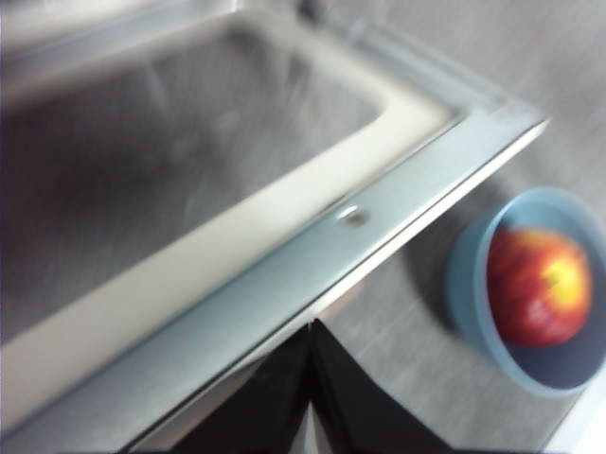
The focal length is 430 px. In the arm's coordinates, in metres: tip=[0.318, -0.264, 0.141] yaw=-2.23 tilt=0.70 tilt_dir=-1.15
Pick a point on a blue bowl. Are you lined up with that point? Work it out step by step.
Blue bowl: pixel (469, 285)
Going straight down, the gripper lands at: (227, 333)
Error right in the image ≈ 0.134 m
Error up in the image ≈ 0.028 m
Image right, in the arm's axes = (cos(yaw), sin(yaw)) = (cos(-2.23), sin(-2.23)) = (-0.612, -0.790)
Image up, in the arm's axes = (-sin(yaw), cos(yaw)) = (0.790, -0.612)
Move = error right * image right + error up * image up = 0.134 * (-0.612, -0.790) + 0.028 * (0.790, -0.612) = (-0.060, -0.123) m
New position = tip + move = (0.318, -0.264) + (-0.060, -0.123) = (0.258, -0.387) m
Length of the move = sqrt((-0.060)^2 + (-0.123)^2) = 0.137 m
Lined up (within 0.02 m)? 0.137 >= 0.02, so no
